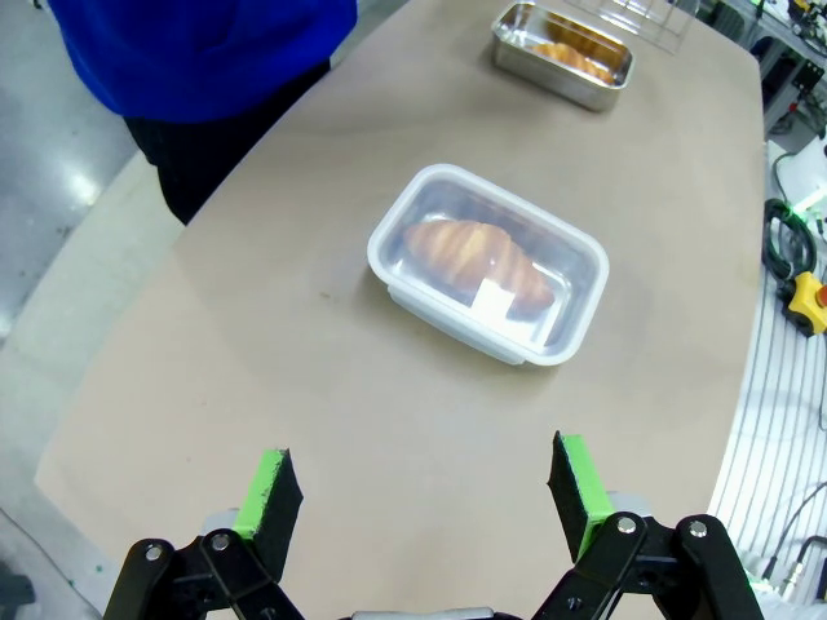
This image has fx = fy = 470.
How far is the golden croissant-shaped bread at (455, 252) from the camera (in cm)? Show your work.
Actual size ≈ 13.4 cm
Endpoints: (404, 238), (545, 279)
Apparent size = √((545 − 404)² + (279 − 238)²) = 147 px
Depth = focal length × actual size ÷ apparent size = 470 × 13.4 ÷ 147 = 42.8 cm
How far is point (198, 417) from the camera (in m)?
0.375
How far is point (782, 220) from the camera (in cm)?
65.4
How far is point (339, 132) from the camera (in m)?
0.495
